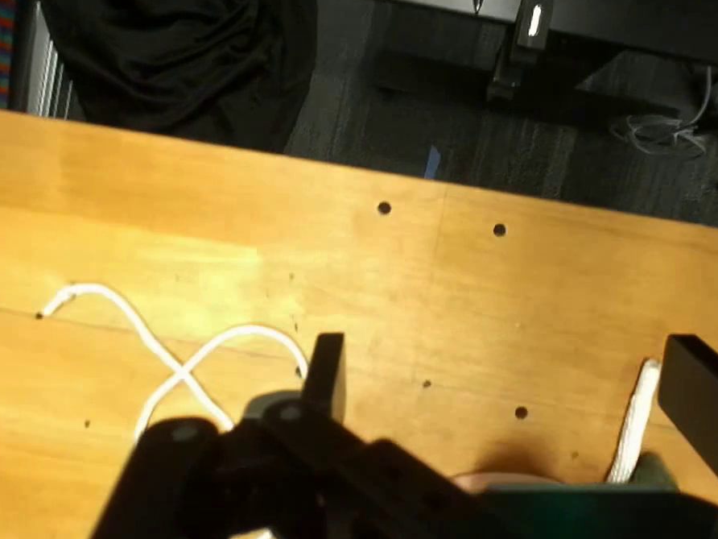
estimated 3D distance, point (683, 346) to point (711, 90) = 1.249 m
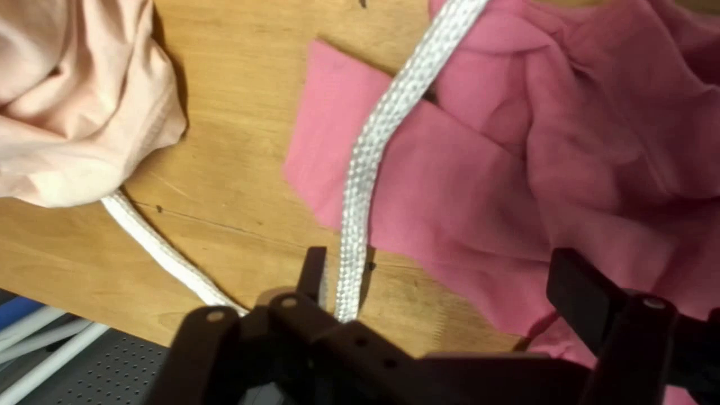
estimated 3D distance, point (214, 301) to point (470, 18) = 0.253 m
